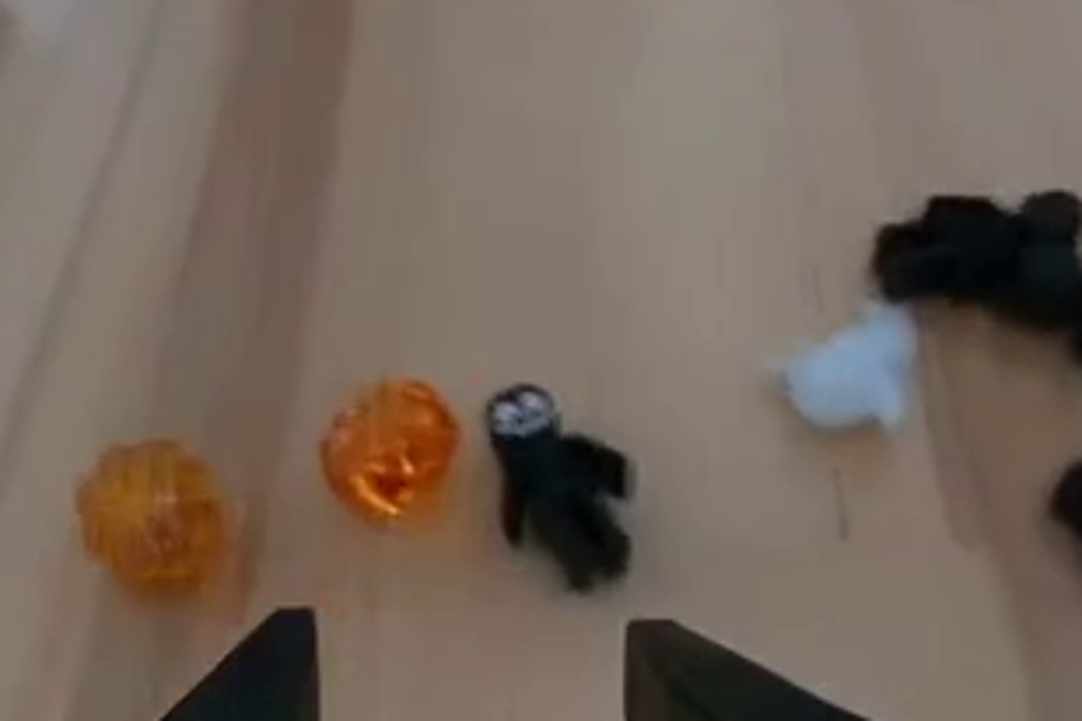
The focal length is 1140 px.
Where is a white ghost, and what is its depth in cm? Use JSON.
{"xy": [852, 372], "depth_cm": 17.2}
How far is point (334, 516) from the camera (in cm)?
18.2
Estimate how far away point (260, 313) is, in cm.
20.9
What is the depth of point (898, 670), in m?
0.157
